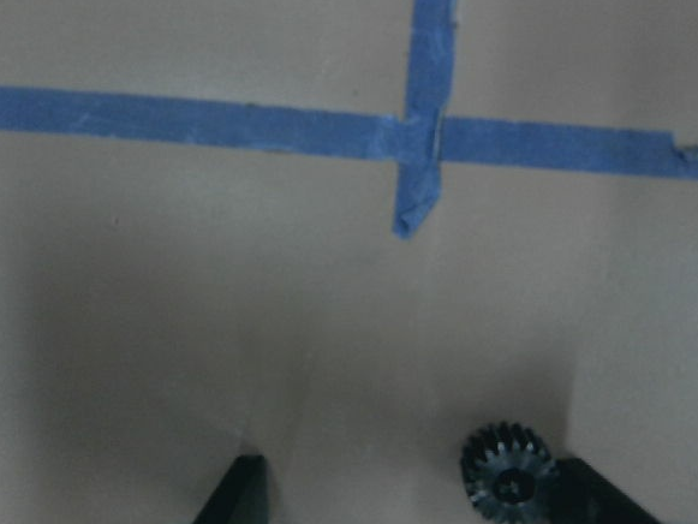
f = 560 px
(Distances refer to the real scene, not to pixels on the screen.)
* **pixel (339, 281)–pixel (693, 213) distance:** 8.3 cm
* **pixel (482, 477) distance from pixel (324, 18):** 11.1 cm
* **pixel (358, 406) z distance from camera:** 13.9 cm
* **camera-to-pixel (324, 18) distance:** 12.3 cm
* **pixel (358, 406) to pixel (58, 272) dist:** 8.1 cm
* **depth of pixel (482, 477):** 13.0 cm
